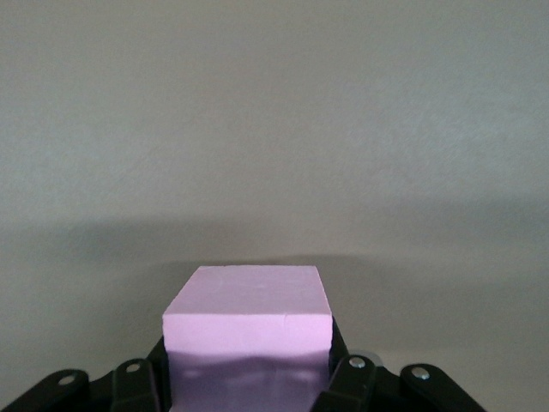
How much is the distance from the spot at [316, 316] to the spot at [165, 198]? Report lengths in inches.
6.2 inches
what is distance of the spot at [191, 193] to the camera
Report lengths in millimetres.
237 millimetres
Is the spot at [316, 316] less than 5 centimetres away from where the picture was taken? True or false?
false
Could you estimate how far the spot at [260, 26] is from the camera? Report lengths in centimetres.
22.9 centimetres
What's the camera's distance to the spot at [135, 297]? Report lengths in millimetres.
243 millimetres
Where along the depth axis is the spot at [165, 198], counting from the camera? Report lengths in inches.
9.4 inches
